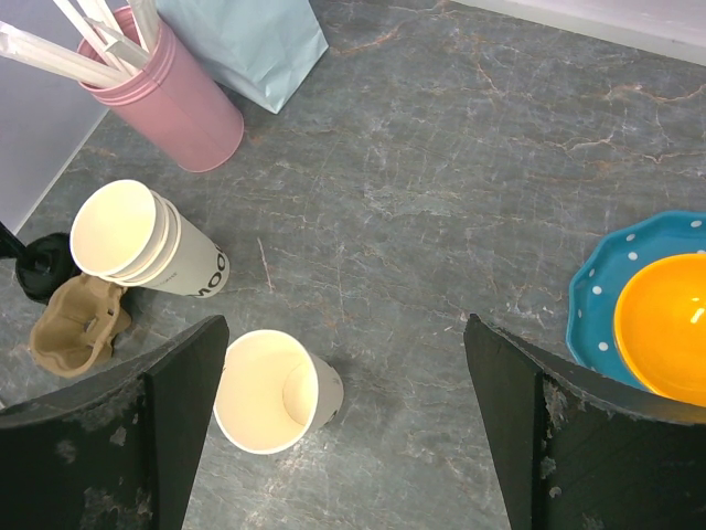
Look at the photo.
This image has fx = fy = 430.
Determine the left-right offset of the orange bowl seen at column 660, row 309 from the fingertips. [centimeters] right by 23.8 cm
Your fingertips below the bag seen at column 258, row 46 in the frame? yes
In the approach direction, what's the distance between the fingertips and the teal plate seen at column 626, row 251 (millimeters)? 169 mm
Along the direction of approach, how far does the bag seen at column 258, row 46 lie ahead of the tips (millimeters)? 401 mm
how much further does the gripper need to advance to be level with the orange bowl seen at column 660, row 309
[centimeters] 10.3 cm
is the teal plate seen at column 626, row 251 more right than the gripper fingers yes
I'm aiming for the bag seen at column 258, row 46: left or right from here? left
